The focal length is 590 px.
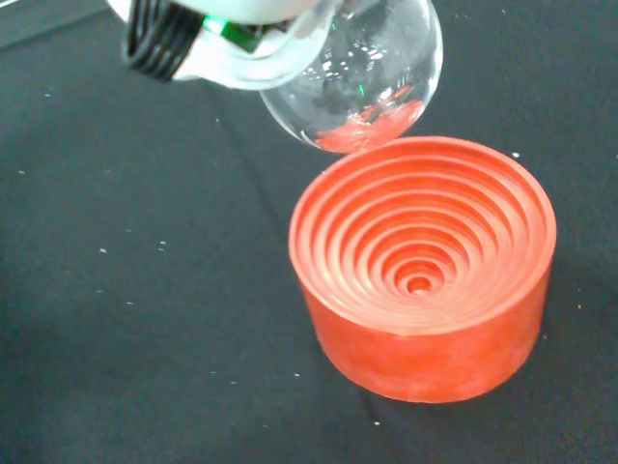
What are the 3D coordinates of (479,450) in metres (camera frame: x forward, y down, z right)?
(0.226, 0.083, 0.064)

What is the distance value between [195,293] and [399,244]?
0.103 m

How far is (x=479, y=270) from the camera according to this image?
23.7 cm

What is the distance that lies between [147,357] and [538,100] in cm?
24.7

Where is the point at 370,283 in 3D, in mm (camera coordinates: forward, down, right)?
(242, 21, 24)

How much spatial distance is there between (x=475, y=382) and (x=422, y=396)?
0.070 ft

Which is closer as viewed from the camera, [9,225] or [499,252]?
[499,252]

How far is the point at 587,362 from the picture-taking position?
0.241 meters

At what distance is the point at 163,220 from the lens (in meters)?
0.320

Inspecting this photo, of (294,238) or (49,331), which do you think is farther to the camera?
(49,331)

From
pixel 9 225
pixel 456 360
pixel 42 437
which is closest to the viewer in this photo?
pixel 456 360

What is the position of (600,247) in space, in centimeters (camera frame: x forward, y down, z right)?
(27.1, 0.7, 13.1)

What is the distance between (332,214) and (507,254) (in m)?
0.071

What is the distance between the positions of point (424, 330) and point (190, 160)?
0.636 feet

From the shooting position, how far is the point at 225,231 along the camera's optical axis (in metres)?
0.310

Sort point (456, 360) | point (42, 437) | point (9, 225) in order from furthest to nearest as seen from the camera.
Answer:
1. point (9, 225)
2. point (42, 437)
3. point (456, 360)

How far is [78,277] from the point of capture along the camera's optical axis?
30.4 centimetres

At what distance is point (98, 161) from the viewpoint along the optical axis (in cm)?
35.7

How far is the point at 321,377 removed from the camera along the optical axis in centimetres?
25.3

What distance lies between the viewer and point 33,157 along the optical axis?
1.206ft

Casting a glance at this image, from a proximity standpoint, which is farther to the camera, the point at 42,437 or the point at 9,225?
the point at 9,225

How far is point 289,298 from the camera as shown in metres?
0.279

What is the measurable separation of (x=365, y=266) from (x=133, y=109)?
0.706 ft
